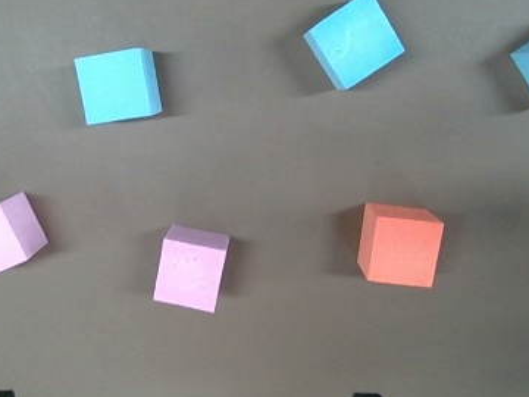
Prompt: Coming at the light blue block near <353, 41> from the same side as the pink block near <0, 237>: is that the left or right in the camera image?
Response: Left

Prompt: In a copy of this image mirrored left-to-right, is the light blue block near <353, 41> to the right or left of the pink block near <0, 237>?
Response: Left

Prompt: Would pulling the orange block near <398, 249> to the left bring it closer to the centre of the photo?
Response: Yes

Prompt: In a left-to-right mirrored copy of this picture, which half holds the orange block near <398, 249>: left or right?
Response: Left

